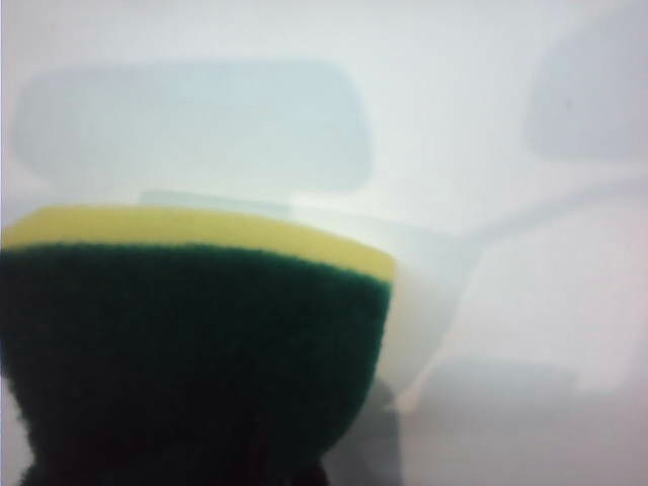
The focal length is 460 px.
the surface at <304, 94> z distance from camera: 0.10m.
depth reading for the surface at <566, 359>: 0.09m.
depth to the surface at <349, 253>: 0.09m.
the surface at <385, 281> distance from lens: 0.09m.
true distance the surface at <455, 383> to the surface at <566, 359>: 0.02m.
